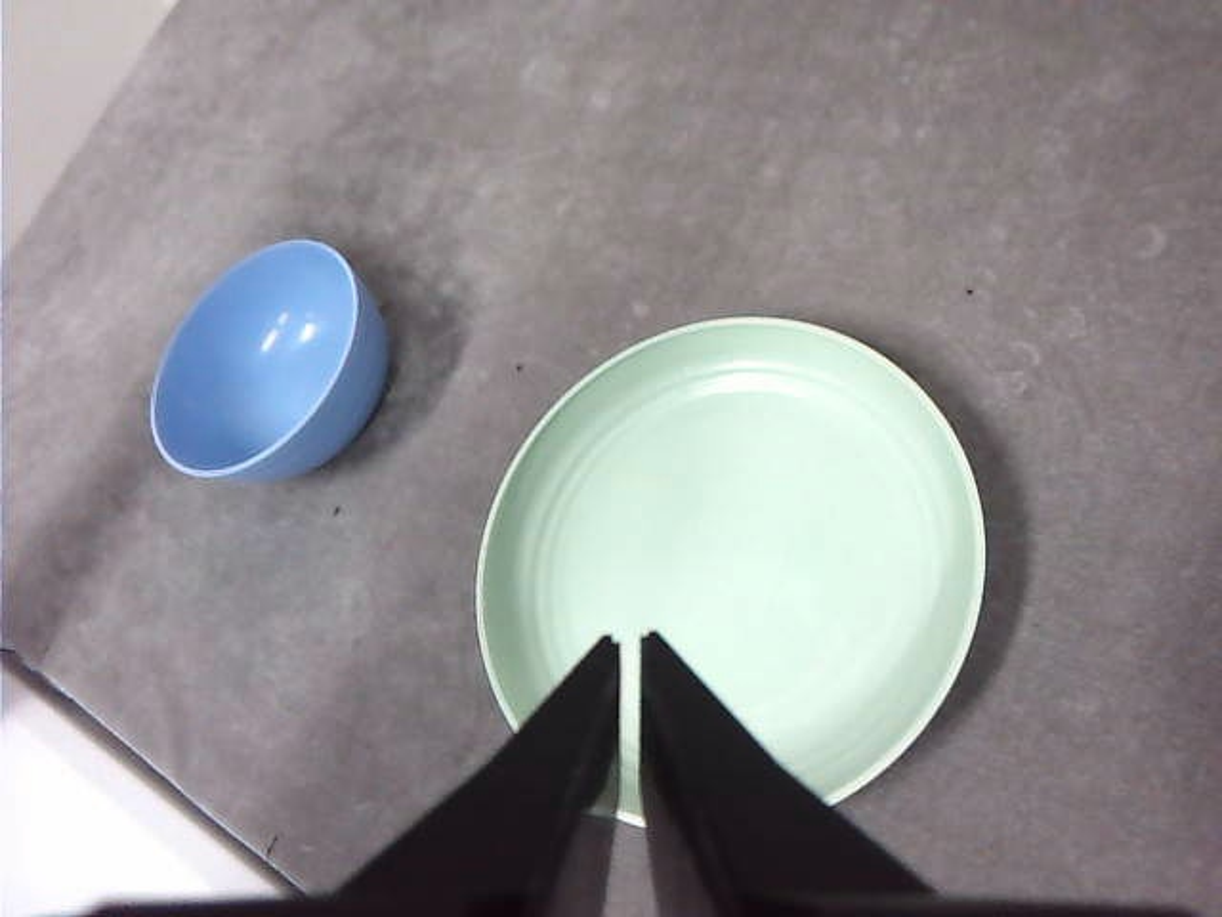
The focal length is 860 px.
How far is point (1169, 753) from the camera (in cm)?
26.4
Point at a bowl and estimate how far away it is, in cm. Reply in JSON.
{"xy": [270, 362], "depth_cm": 49.5}
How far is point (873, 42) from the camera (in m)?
0.419
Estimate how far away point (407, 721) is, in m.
0.380
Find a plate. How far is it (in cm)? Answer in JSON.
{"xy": [736, 554], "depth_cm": 34.2}
